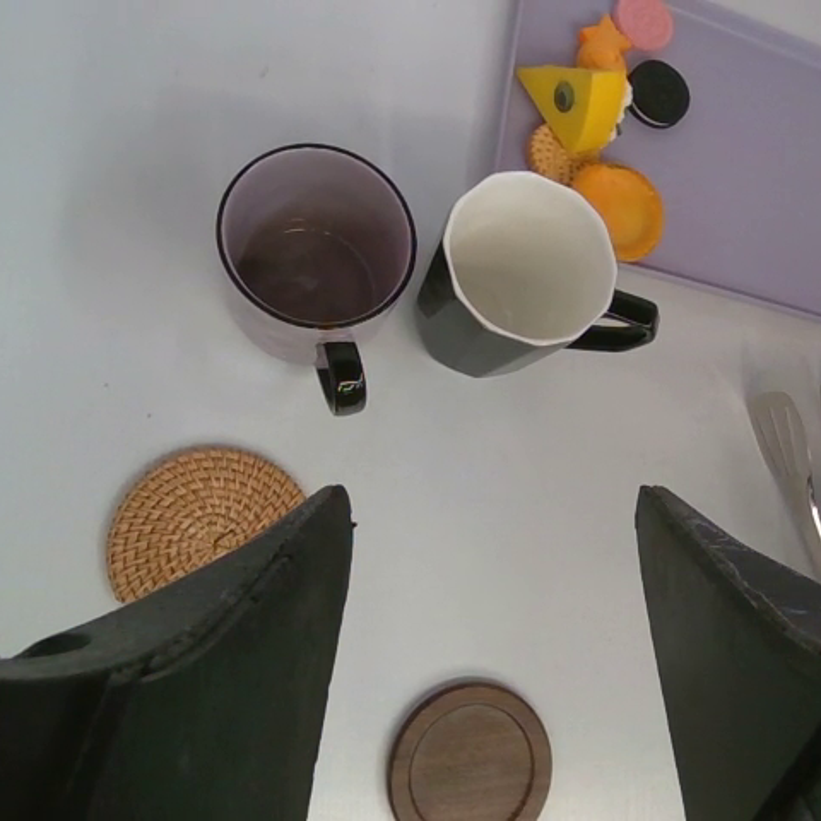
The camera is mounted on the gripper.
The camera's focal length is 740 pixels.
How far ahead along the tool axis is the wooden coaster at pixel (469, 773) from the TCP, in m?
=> 0.019
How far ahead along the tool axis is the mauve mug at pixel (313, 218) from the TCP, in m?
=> 0.253
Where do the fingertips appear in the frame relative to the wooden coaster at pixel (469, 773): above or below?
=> above
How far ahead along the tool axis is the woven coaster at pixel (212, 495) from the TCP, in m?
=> 0.125
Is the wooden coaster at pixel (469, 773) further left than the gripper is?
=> yes
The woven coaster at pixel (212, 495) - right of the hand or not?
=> no
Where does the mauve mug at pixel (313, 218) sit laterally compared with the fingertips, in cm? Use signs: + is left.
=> +9.9
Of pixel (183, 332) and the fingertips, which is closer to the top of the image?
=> pixel (183, 332)
